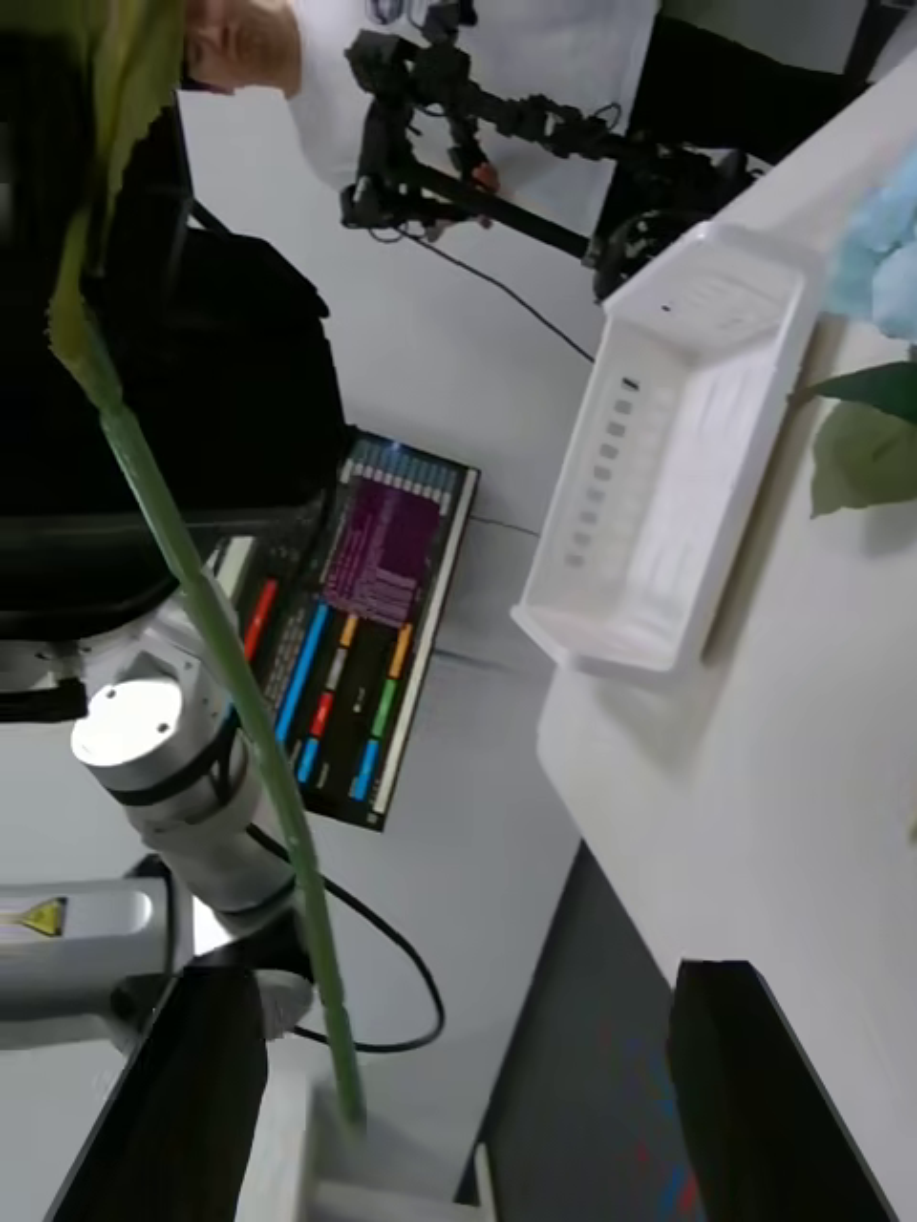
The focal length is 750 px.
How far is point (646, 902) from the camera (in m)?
0.609
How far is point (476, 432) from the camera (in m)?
2.331
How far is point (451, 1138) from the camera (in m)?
2.661
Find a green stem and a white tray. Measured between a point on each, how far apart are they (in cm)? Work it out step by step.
Green stem: pixel (123, 430), depth ≈ 13.8 cm
White tray: pixel (679, 417), depth ≈ 80.0 cm
Difference in the image plane ≈ 35.3 cm
Depth difference = 80.0 - 13.8 = 66.2 cm
Straight-line distance = √(difference in the image plane² + depth difference²) = √(35.3² + 66.2²) = 75.0 cm
